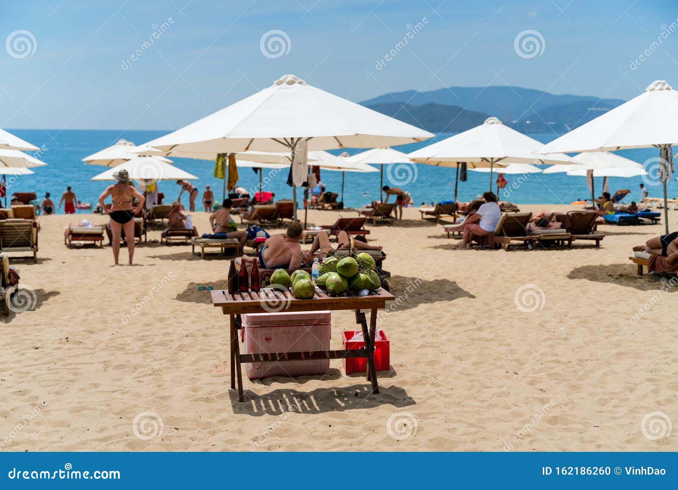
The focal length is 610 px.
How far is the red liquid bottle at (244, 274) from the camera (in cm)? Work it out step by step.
Endpoints: (243, 259), (243, 291)
Actual size ≈ 24.6 cm
Apparent size = 291 - 259 = 32 px
Depth = focal length · actual size / apparent size = 610 · 24.6 / 32 = 468.9 cm
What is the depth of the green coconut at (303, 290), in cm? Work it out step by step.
Endpoints: (292, 289), (315, 289)
Actual size ≈ 16.6 cm
Apparent size = 315 - 292 = 23 px
Depth = focal length · actual size / apparent size = 610 · 16.6 / 23 = 440.3 cm
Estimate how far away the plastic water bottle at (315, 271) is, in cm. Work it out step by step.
Endpoints: (316, 257), (316, 284)
Actual size ≈ 22.7 cm
Apparent size = 284 - 257 = 27 px
Depth = focal length · actual size / apparent size = 610 · 22.7 / 27 = 512.9 cm
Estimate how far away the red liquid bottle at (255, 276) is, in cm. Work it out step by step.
Endpoints: (255, 257), (255, 291)
Actual size ≈ 25.5 cm
Apparent size = 291 - 257 = 34 px
Depth = focal length · actual size / apparent size = 610 · 25.5 / 34 = 457.5 cm
